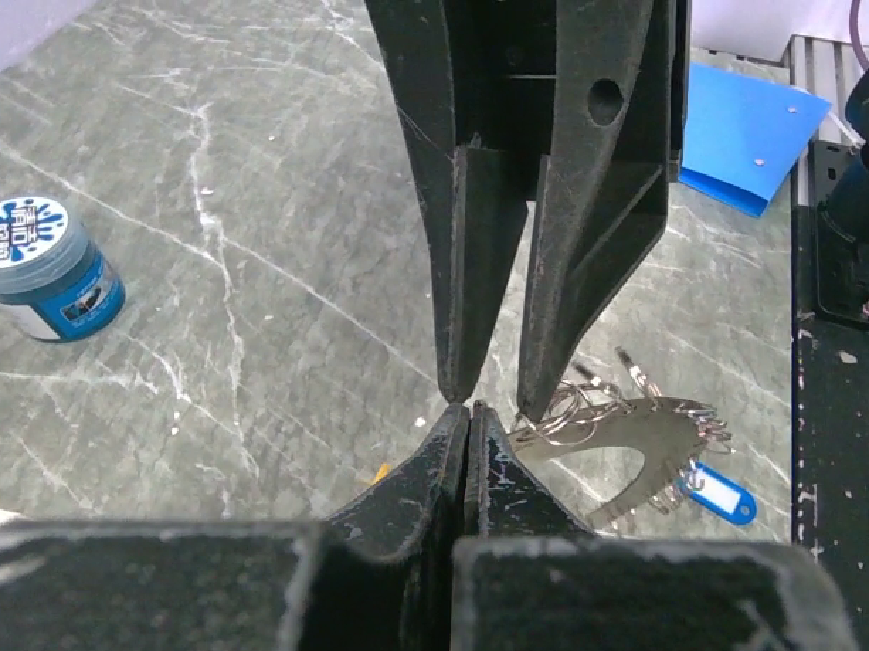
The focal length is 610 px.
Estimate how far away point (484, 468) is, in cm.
10.0
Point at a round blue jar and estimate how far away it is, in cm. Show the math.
Pixel: (30, 258)
Edges: (2, 308), (82, 228)
Span in pixels = √((82 − 2)² + (308 − 228)²) = 113 px
Physical span ≈ 6.5 cm
Distance from the camera = focal length × physical span ÷ span in pixels = 610 × 6.5 ÷ 113 = 35.1 cm
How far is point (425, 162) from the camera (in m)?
0.153
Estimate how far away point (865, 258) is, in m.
0.447
